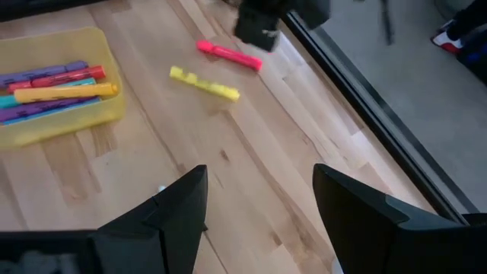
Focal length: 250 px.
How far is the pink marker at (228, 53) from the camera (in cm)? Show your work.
True size ≈ 12.6 cm
Edge pixels: (197, 43), (261, 65)
Size in the image = √((261 − 197)² + (65 − 43)²) = 68 px
Distance = focal length × true size / size in the image = 250 × 12.6 / 68 = 46.3 cm
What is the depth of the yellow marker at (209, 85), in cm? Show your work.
True size ≈ 12.5 cm
Edge pixels: (170, 71), (239, 97)
Size in the image = √((239 − 170)² + (97 − 71)²) = 74 px
Distance = focal length × true size / size in the image = 250 × 12.5 / 74 = 42.2 cm
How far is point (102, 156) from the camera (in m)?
0.346
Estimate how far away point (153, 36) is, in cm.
44.8
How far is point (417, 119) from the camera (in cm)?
168.9
